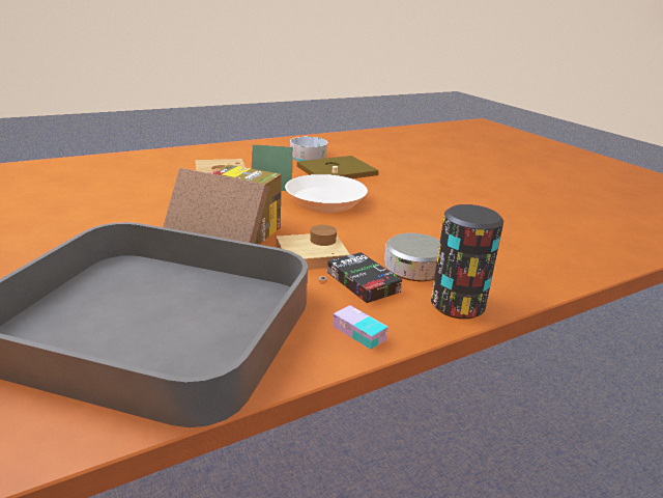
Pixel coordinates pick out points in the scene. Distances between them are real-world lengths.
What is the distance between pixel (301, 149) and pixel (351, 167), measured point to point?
118 millimeters

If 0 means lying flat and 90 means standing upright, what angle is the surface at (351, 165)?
0°

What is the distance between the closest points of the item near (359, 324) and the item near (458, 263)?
90 millimeters

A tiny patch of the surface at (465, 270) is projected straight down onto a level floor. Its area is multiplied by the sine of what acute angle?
0°

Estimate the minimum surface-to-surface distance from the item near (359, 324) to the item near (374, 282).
40 millimeters

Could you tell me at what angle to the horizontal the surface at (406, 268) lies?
90°

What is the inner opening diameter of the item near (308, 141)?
79 millimeters

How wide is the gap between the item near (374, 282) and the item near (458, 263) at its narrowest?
39 millimeters

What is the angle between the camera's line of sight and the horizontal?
26°

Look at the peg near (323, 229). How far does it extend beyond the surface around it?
16 millimeters

